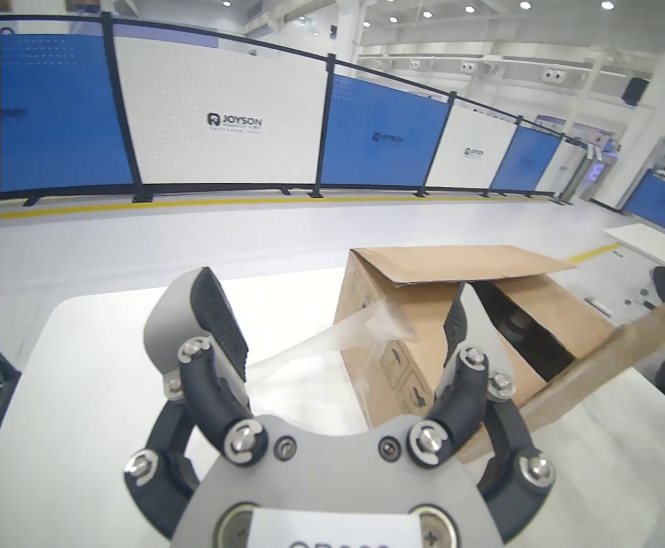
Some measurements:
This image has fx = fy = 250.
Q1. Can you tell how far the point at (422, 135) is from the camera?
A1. It's 2.750 metres away.

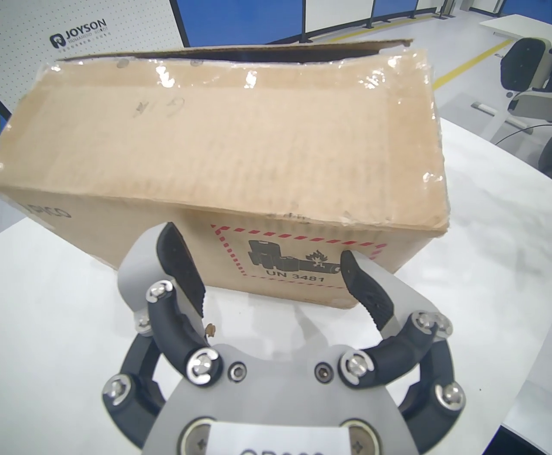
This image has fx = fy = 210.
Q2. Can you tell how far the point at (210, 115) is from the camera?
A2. It's 0.119 metres away.

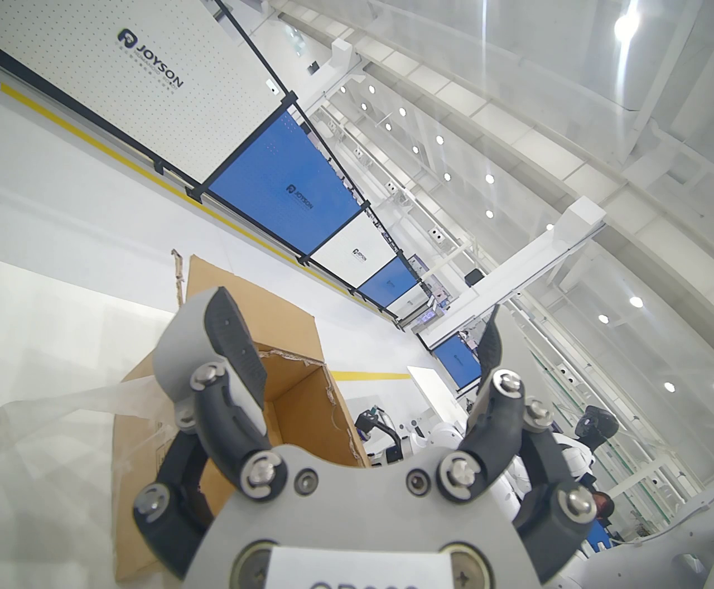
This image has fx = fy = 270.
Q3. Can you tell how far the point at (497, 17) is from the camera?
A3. It's 4.518 metres away.

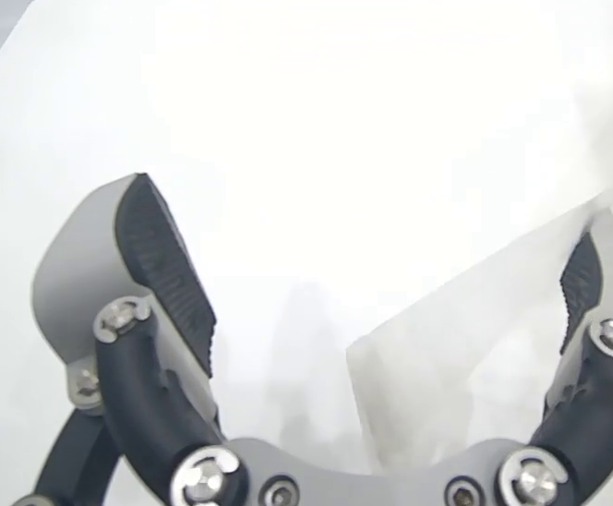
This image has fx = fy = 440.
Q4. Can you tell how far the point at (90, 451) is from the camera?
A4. It's 0.091 metres away.

